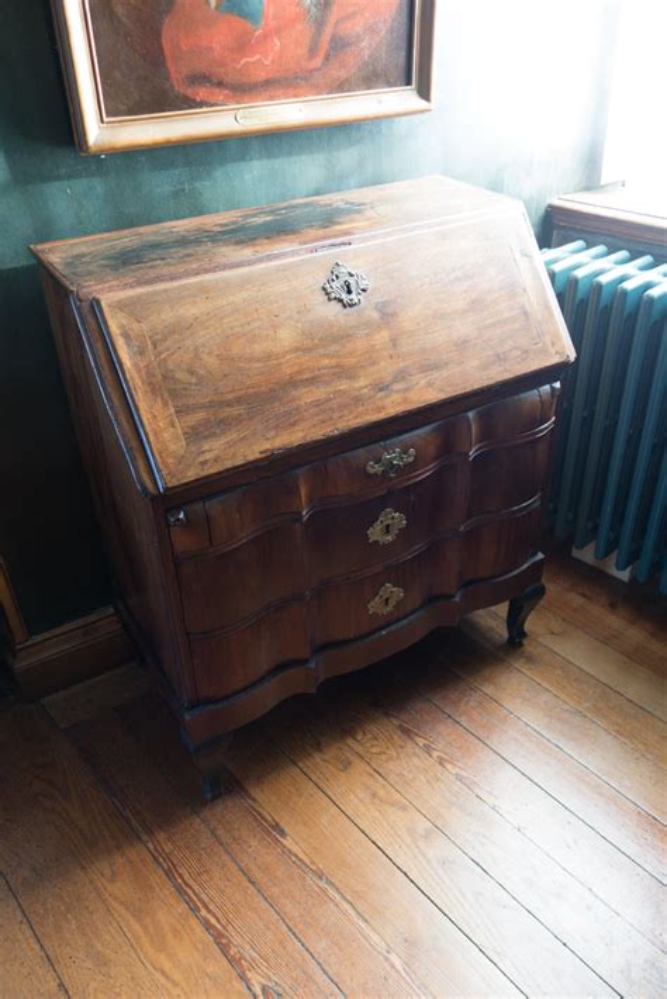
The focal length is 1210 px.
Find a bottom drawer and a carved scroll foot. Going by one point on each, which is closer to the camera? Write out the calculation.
Bottom drawer: at (359, 602), depth: about 261.0 cm
Carved scroll foot: at (522, 612), depth: about 298.8 cm
Comparison: 261.0 < 298.8
Closer: bottom drawer
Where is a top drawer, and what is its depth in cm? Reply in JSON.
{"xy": [356, 473], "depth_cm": 240.0}
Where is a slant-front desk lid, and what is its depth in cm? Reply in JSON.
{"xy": [310, 317], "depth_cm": 234.6}
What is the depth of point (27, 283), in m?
2.54
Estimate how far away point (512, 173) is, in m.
3.19
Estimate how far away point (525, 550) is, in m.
2.87
